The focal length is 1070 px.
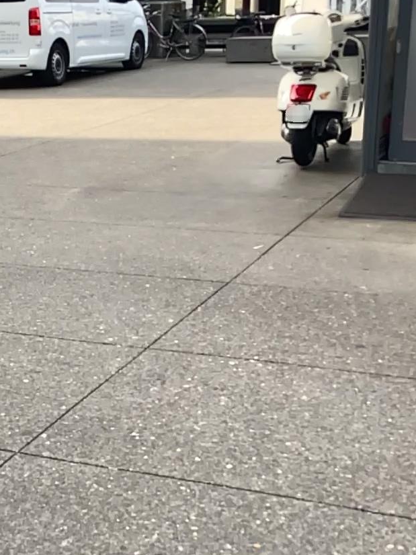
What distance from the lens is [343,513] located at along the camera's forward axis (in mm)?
3007

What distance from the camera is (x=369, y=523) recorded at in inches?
116

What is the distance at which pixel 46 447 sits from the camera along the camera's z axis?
341 centimetres

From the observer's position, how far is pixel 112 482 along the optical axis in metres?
3.18

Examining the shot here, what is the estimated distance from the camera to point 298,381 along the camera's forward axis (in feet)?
13.0
